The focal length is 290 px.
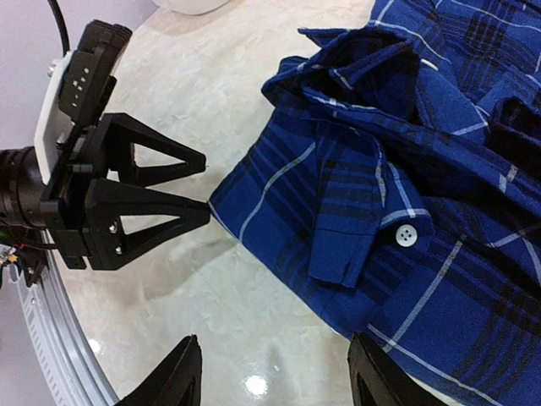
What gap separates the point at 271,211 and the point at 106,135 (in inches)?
4.89

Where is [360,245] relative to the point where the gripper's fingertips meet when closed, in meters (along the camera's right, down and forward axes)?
(0.041, -0.032, 0.039)

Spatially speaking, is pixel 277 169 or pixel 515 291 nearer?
pixel 515 291

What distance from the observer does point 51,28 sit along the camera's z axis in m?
0.353

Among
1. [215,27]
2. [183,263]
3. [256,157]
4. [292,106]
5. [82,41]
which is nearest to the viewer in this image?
[82,41]

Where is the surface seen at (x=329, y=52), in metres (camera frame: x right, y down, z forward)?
(0.031, -0.081, 0.141)

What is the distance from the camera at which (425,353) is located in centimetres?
11.6

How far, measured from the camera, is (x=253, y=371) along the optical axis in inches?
7.59

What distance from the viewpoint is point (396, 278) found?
138 millimetres

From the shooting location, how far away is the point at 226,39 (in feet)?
1.080

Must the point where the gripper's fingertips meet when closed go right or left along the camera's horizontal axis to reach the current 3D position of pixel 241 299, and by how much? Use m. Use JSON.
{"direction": "left", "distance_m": 0.025}

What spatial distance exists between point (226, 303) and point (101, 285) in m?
0.163

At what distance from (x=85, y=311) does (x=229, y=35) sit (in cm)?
38.4

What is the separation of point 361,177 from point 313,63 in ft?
0.228

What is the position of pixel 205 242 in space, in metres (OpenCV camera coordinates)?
(-0.057, 0.035, 0.243)

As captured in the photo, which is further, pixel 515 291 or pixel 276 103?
pixel 276 103

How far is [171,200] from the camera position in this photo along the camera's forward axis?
167 millimetres

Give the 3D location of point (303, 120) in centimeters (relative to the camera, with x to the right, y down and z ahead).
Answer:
(2.2, -5.7, 19.6)

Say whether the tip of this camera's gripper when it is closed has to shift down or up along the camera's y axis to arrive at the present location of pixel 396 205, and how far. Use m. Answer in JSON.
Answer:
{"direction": "up", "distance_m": 0.051}

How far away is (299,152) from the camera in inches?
7.69

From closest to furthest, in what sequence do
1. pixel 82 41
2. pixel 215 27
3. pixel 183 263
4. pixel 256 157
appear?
pixel 82 41 < pixel 256 157 < pixel 183 263 < pixel 215 27

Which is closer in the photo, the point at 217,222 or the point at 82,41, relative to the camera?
the point at 82,41

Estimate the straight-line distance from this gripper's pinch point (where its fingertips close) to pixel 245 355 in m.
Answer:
0.126

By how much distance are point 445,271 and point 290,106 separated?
135 millimetres

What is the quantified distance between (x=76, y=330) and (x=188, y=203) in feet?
0.840

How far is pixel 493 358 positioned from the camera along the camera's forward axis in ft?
0.319

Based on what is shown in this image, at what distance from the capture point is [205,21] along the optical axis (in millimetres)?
366
